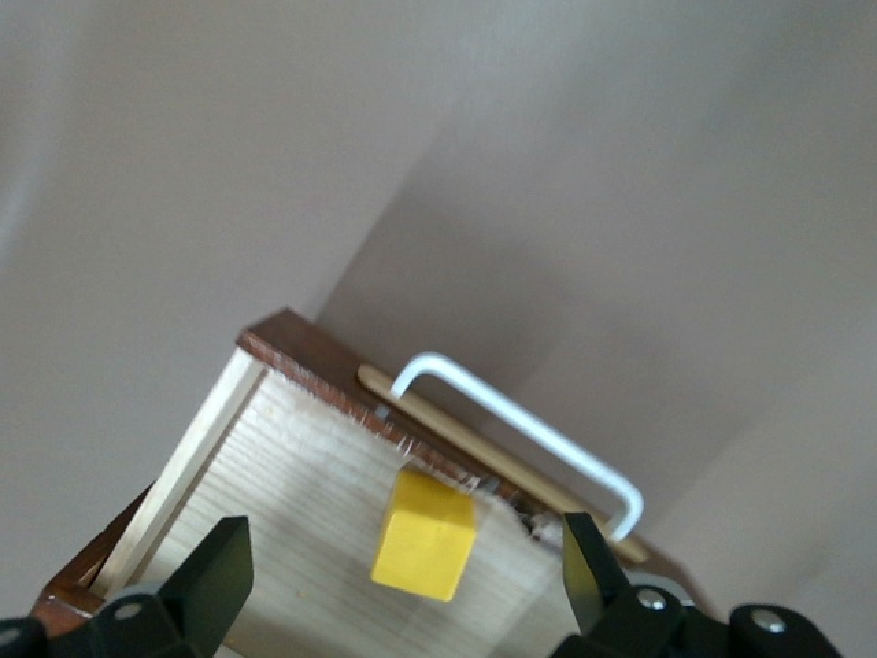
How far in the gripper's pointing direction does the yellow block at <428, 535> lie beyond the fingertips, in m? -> 0.123 m or so.
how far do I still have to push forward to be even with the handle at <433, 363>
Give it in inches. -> Approximately 5.3 in.
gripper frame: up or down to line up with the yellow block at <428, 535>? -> Go down.
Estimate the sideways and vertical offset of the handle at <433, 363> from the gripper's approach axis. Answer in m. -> Move 0.008 m right and 0.026 m up.
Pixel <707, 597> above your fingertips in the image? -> No.
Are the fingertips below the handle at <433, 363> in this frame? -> Yes.
